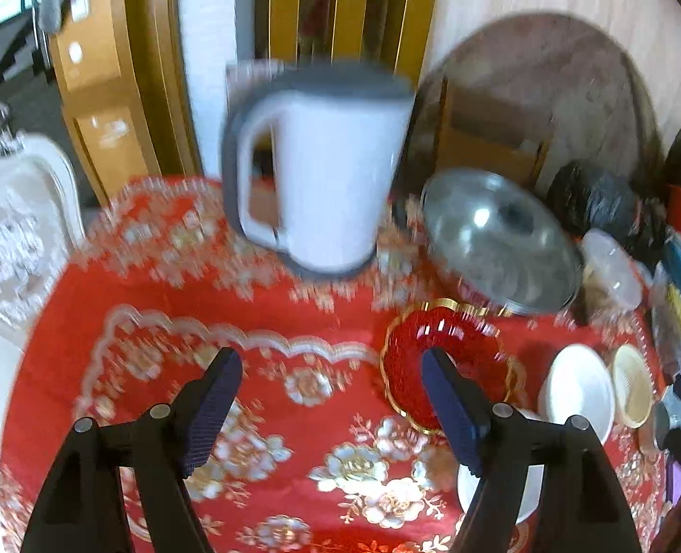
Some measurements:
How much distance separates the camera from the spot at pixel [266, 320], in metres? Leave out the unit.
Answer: 0.339
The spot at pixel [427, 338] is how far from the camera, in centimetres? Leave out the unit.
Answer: 32.8
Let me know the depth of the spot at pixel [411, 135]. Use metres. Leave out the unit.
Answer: 0.851
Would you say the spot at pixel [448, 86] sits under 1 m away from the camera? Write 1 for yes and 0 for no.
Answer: 1
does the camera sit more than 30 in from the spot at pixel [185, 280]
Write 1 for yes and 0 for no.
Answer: 0
